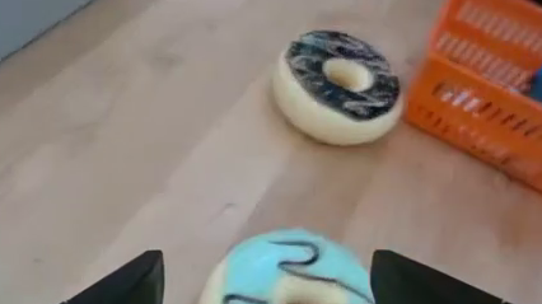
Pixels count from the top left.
Operator: Would telling the robot to swing its gripper rightward in the camera frame send it toward it or away from it, with respect to the donut seen at (x=336, y=84)?
[a] toward it
[b] away from it
Robot: [a] toward it
Operator: If the image were rotated by two quarter turns, would the orange basket seen at (x=500, y=36) sit on the right or left?
[a] right
[b] left
Robot: [b] left
